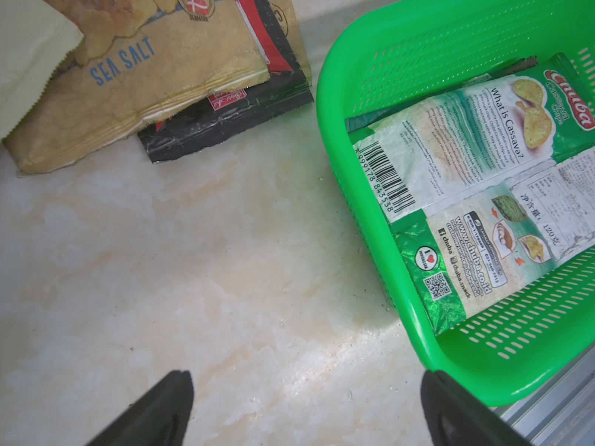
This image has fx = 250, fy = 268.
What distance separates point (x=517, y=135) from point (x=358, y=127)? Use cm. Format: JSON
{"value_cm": 15.3}
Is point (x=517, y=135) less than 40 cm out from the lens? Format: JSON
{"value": true}
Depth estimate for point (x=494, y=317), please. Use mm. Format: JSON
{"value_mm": 216}
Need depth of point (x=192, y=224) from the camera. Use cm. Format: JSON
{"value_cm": 22.1}
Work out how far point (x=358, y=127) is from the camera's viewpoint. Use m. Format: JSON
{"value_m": 0.234}
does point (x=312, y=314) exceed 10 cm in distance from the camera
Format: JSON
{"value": true}
